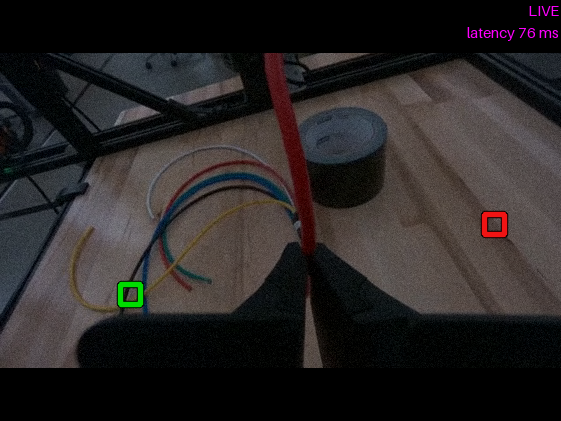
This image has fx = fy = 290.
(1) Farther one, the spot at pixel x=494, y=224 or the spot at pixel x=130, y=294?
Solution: the spot at pixel x=130, y=294
